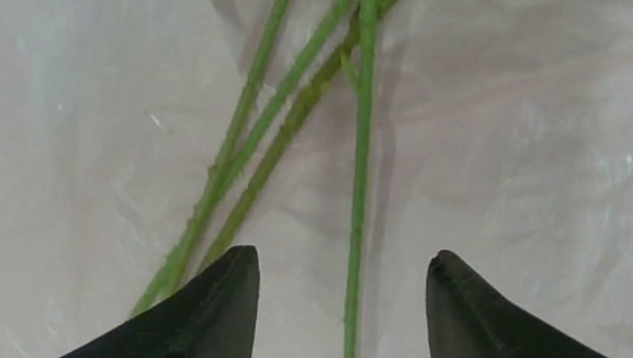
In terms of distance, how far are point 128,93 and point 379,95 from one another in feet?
0.323

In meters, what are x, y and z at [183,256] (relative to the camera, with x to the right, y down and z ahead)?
(-0.054, 0.032, 0.272)

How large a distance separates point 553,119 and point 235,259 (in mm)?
152

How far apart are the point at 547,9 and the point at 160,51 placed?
146 millimetres

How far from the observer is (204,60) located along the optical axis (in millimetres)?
257

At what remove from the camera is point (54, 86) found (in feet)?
0.865

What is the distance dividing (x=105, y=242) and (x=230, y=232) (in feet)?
0.180

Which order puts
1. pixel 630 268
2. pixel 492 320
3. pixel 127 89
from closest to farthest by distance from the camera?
pixel 492 320, pixel 630 268, pixel 127 89

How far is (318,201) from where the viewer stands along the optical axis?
26.1 centimetres

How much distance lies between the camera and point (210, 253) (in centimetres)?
26.9

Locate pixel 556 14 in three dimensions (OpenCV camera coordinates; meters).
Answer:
(0.087, -0.060, 0.235)

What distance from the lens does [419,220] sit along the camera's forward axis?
25.4 centimetres

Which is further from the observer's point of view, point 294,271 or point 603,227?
point 294,271

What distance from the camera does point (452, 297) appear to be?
11.0 centimetres

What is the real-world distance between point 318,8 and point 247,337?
153 mm

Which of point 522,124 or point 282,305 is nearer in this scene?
point 522,124

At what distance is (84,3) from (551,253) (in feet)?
0.661

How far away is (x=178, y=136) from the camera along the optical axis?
26.5 centimetres

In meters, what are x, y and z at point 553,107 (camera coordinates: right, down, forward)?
(0.088, -0.026, 0.239)

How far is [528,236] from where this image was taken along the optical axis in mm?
247

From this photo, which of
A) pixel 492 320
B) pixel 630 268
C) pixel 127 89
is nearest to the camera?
pixel 492 320

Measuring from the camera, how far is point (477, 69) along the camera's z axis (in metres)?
0.243
